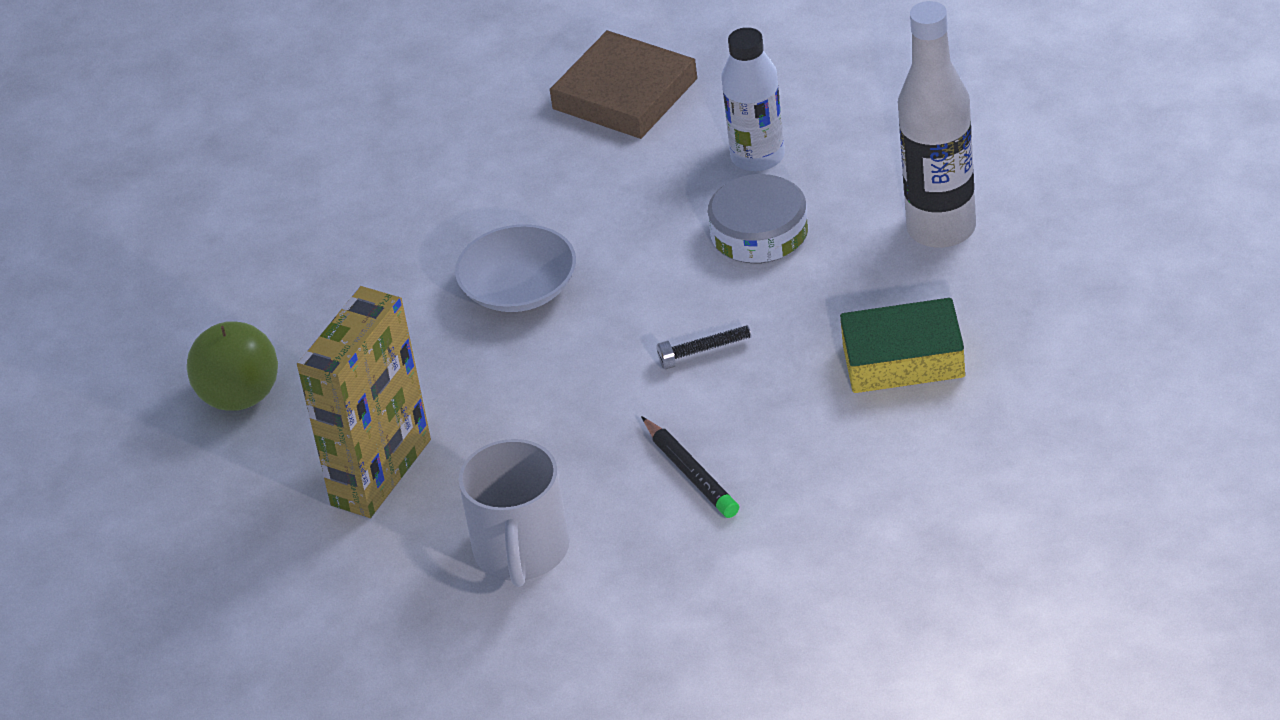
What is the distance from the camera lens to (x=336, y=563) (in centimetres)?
277.6

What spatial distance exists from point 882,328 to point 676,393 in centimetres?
17.9

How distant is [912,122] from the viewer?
2886 mm

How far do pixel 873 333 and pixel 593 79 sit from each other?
1.459 feet

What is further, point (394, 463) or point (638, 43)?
point (638, 43)

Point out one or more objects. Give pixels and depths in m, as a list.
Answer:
- bowl (516,267): 3.005 m
- marker (692,469): 2.791 m

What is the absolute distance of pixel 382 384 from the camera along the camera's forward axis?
2.766 meters

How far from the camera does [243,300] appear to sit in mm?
3018

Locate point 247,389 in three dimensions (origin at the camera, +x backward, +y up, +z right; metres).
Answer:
(-2.878, -0.024, -0.325)

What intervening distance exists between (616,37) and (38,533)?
0.732m

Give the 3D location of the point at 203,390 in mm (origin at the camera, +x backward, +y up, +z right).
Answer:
(-2882, -25, -362)

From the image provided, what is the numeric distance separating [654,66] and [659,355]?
0.366 meters

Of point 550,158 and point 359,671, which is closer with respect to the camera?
point 359,671

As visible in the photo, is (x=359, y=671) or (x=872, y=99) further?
(x=872, y=99)

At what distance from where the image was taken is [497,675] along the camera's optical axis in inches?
105.18

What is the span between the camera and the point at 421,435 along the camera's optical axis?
2.849 metres

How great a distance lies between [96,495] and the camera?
286.2 centimetres

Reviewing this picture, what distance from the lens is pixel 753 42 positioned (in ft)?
9.819
